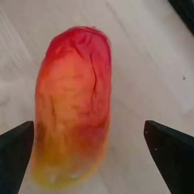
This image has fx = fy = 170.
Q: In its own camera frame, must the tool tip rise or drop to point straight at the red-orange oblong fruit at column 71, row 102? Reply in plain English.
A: Up.
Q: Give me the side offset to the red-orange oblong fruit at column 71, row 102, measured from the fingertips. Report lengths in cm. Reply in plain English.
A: Approximately 1.1 centimetres to the left.
